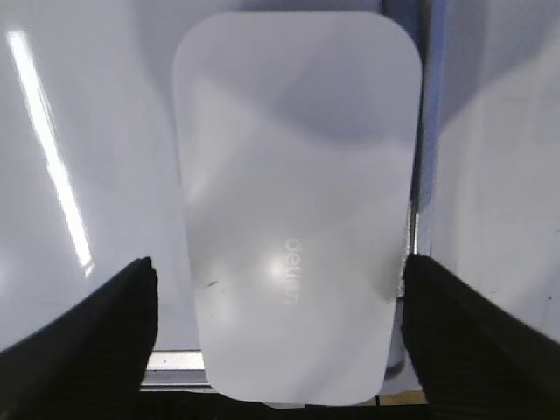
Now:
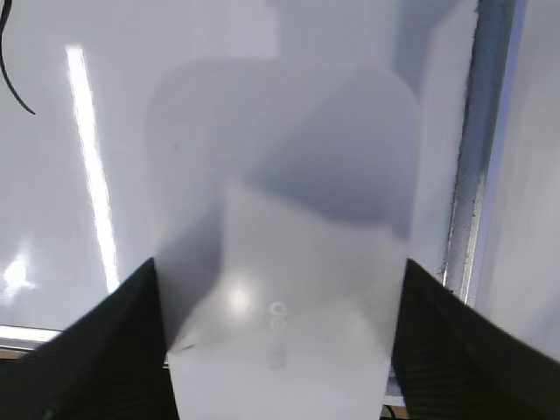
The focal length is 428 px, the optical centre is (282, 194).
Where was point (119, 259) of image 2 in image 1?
out of view
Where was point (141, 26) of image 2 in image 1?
out of view
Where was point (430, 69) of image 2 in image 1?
out of view
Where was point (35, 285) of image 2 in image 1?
out of view
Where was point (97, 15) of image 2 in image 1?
out of view
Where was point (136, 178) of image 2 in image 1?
out of view
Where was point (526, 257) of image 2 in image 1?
[526, 166]
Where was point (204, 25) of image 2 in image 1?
out of view
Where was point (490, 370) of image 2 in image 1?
on the gripper
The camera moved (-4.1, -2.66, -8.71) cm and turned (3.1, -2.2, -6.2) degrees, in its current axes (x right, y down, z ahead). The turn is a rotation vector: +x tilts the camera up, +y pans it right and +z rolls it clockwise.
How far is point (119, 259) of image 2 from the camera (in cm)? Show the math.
Same point in image 1: out of view, so can't triangulate
Depth by eye ≈ 28.1 cm
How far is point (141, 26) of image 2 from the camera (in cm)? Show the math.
Same point in image 1: out of view, so can't triangulate
Depth by eye ≈ 22.5 cm
